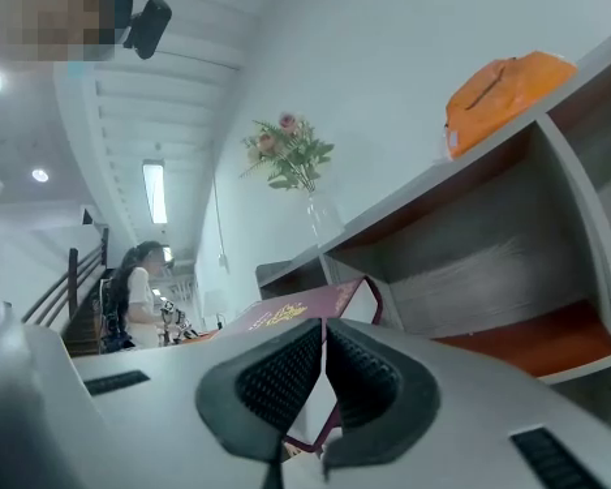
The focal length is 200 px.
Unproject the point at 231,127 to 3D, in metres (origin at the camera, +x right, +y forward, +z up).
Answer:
(-0.550, 1.231, 0.820)

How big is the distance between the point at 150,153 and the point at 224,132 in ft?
3.461

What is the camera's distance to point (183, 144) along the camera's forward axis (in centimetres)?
177.5

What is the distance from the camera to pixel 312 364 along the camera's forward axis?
4.09 inches

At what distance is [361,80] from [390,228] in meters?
0.358

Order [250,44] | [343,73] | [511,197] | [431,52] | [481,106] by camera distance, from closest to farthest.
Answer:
[481,106]
[511,197]
[431,52]
[343,73]
[250,44]

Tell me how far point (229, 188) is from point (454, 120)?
1.351 m

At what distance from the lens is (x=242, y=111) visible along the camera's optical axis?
3.373 ft

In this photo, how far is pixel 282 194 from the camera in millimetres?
697

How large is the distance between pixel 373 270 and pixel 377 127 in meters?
0.289

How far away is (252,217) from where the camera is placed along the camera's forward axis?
0.971 metres

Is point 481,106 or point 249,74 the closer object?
point 481,106

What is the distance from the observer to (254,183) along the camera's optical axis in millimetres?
912

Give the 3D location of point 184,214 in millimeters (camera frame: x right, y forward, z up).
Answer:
(-2004, 3004, 451)

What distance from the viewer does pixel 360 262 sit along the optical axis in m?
0.342

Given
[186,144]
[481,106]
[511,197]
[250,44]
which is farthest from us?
[186,144]

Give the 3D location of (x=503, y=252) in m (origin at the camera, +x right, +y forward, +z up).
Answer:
(0.271, 0.196, -0.019)

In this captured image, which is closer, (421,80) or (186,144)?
(421,80)

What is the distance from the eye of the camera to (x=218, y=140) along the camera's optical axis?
1591 mm

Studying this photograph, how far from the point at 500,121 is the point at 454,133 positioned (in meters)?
0.051

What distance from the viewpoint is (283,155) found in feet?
1.206

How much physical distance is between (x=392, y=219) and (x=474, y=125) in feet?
0.486
